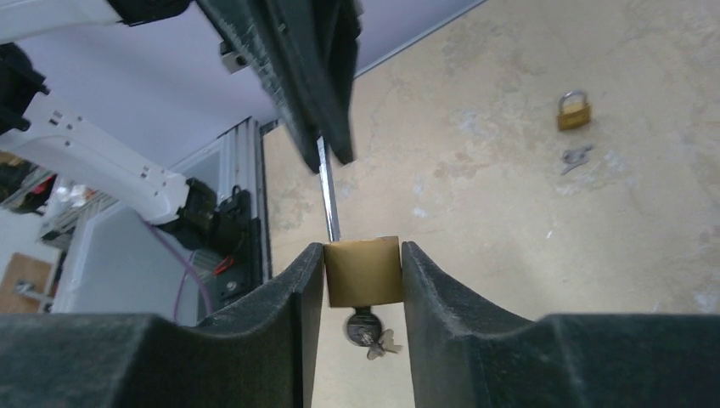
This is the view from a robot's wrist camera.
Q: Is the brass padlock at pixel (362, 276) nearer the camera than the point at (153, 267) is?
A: yes
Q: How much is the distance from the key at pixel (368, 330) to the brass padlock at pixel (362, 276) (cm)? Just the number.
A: 2.1
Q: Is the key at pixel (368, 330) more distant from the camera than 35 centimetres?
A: no
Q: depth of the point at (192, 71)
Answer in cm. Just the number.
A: 68.0
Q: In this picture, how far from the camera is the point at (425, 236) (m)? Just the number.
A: 0.478
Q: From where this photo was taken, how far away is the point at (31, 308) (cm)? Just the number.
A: 242.3
